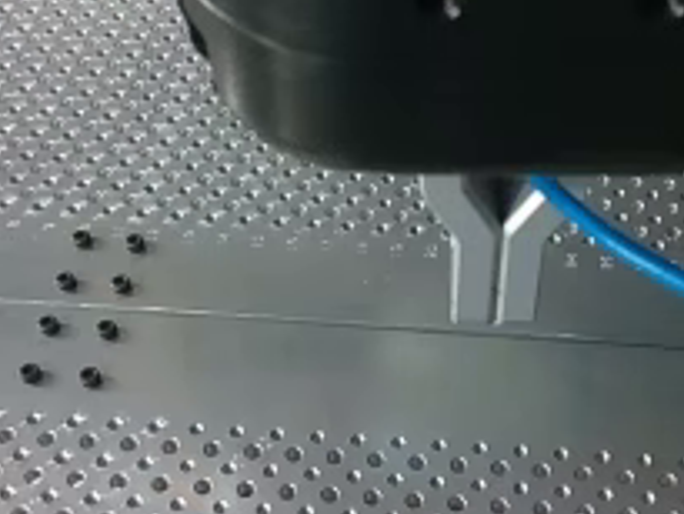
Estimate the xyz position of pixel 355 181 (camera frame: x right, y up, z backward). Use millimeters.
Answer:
(8, 46, -616)

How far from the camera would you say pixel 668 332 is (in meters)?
0.532

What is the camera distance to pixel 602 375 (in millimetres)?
517

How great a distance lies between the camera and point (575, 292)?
55.1 centimetres

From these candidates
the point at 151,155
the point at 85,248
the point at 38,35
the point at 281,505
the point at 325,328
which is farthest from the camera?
the point at 38,35

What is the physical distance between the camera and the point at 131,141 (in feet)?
2.104

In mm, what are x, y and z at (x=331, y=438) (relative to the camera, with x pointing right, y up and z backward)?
(-5, -89, -499)

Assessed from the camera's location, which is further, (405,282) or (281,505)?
(405,282)

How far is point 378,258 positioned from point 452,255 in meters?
0.042

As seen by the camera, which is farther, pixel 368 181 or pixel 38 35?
pixel 38 35

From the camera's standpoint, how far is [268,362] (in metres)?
0.530

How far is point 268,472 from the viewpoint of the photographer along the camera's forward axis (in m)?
0.493

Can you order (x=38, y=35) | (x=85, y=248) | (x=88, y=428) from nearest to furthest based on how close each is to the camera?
(x=88, y=428), (x=85, y=248), (x=38, y=35)

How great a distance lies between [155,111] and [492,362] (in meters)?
0.280

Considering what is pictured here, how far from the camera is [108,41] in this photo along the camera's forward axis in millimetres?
705

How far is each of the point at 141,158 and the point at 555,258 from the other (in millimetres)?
259

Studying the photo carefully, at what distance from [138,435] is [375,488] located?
0.392 ft

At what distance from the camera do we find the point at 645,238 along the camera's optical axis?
57.5 centimetres

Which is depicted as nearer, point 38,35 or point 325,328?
point 325,328

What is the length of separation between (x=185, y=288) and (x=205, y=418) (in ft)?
0.279

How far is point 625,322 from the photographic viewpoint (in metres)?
0.538

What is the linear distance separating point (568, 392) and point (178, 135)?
0.294 m

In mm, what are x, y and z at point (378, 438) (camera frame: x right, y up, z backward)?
(18, -89, -498)
